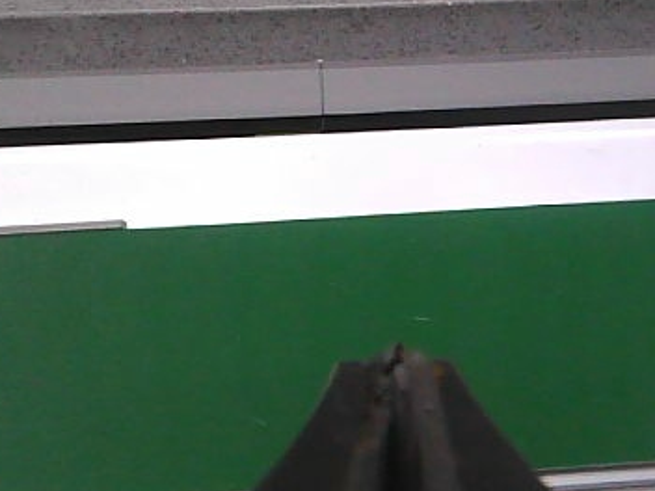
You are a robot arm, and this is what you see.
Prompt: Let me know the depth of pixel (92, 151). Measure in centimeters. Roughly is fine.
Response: 61

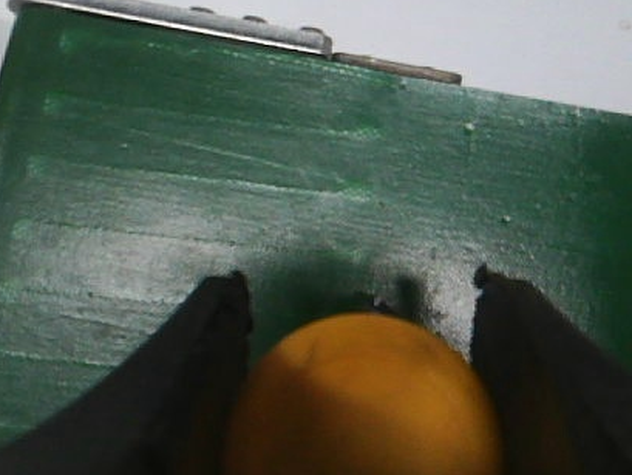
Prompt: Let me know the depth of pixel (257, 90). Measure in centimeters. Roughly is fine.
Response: 18

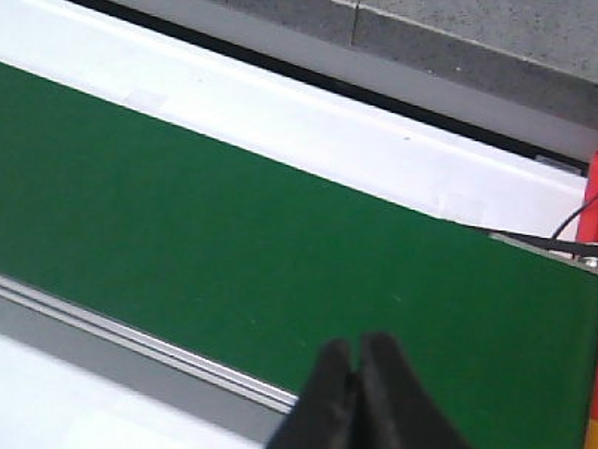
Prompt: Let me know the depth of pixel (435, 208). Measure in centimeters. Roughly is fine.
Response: 56

